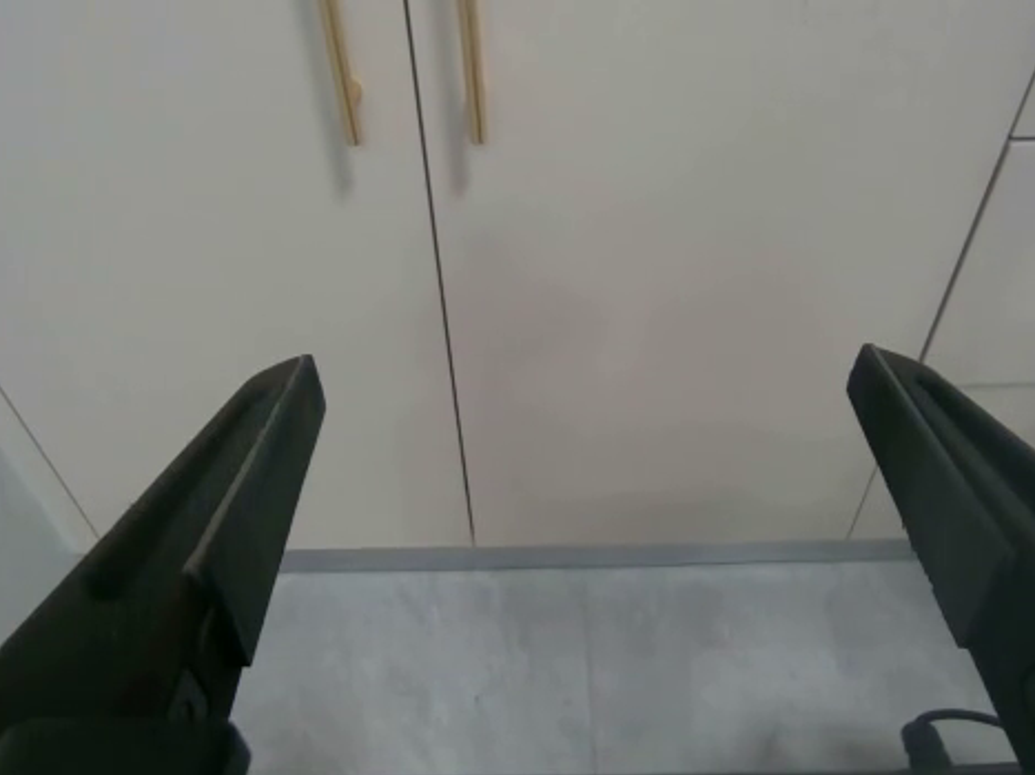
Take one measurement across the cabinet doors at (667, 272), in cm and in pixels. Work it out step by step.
Actual size ≈ 38.6 cm
Edge pixels: (448, 272), (947, 272)
Size in the image = 947 − 448 = 499 px
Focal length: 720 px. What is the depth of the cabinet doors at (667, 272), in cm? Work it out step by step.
Depth = focal length × actual size ÷ size in the image = 720 × 38.6 ÷ 499 = 55.7 cm
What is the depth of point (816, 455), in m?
0.69
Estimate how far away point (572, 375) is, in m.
0.61
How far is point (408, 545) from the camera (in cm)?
75.3
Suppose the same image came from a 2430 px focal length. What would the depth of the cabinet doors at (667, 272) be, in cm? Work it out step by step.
Depth = focal length × actual size ÷ size in the image = 2430 × 38.6 ÷ 499 = 188.0 cm
